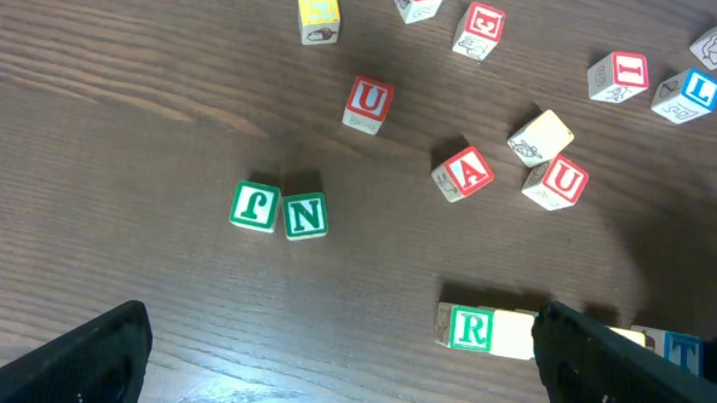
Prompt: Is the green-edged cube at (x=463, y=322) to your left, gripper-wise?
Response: Nope

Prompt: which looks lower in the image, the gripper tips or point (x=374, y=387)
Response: Point (x=374, y=387)

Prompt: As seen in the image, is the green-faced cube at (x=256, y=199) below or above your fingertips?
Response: Above

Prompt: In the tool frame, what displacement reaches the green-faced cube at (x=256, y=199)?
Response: 2.2 in to the left, 2.2 in down, 6.7 in forward

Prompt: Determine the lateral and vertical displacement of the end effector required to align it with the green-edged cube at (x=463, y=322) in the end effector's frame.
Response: 3.4 in to the right, 5.1 in down

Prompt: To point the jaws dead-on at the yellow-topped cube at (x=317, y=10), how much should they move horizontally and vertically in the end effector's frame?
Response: 0.6 in to the left, 2.4 in up

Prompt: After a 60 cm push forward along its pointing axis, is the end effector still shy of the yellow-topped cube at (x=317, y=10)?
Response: Nope

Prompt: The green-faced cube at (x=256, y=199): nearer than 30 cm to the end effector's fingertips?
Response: Yep

